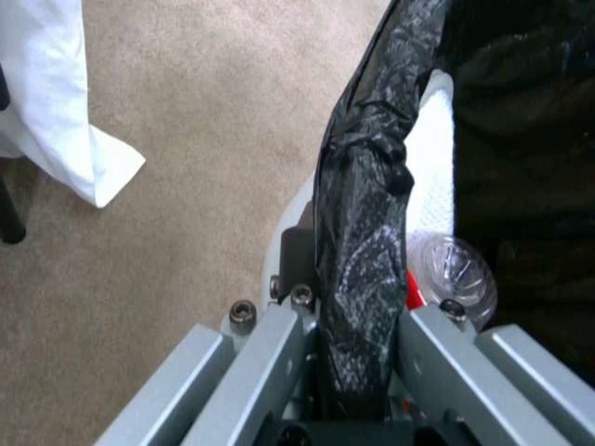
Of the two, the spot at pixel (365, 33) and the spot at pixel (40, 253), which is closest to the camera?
the spot at pixel (40, 253)
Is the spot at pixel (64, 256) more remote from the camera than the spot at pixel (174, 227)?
no
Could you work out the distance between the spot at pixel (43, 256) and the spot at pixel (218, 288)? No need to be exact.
10 in
